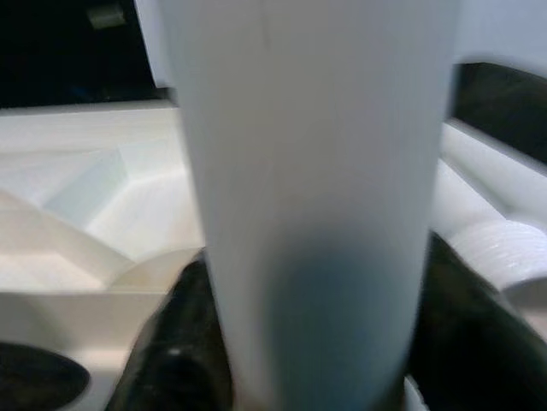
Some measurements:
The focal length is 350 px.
| depth at point (415, 384) | 2.4 in |
| distance from camera to point (369, 375) | 2.2 in |
| point (385, 372) distance from viewpoint | 2.3 in |
| viewer distance to point (244, 352) | 2.3 in |
| estimated depth of point (209, 299) | 2.5 in |
| point (197, 348) camera range | 2.2 in |
